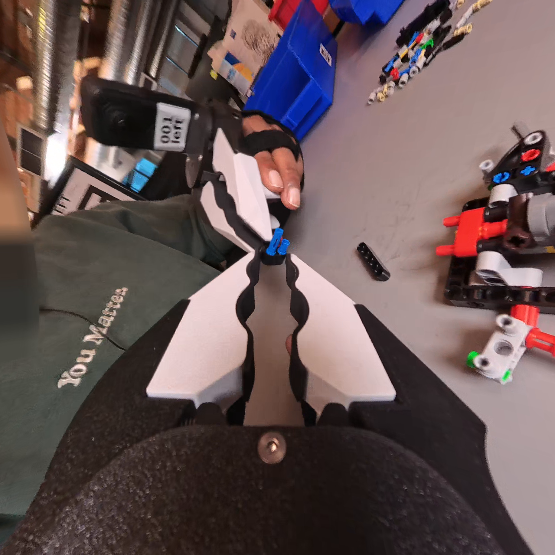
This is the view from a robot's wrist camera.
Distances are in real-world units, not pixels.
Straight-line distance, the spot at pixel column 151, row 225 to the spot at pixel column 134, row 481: 43.6 centimeters.
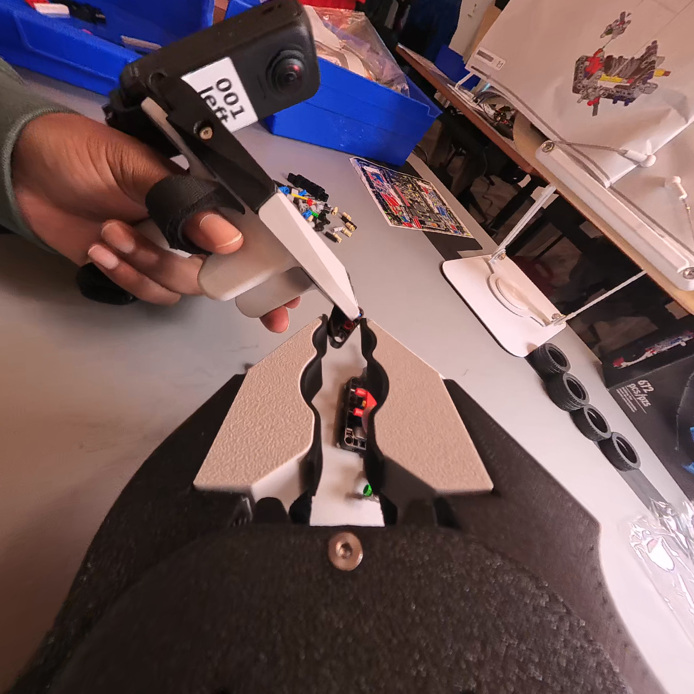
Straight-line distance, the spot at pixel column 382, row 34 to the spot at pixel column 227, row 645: 428.4 centimeters.
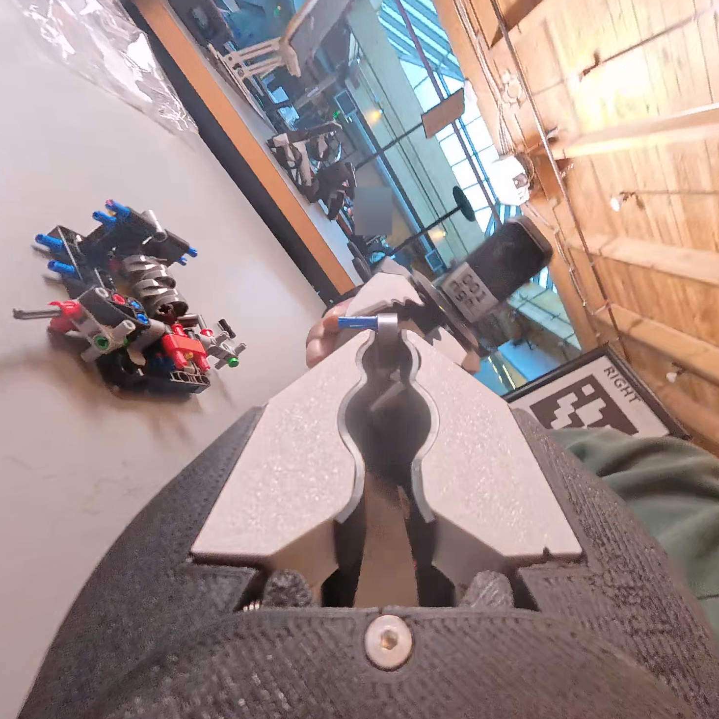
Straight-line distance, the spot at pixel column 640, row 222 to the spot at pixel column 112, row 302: 530.3 centimeters.
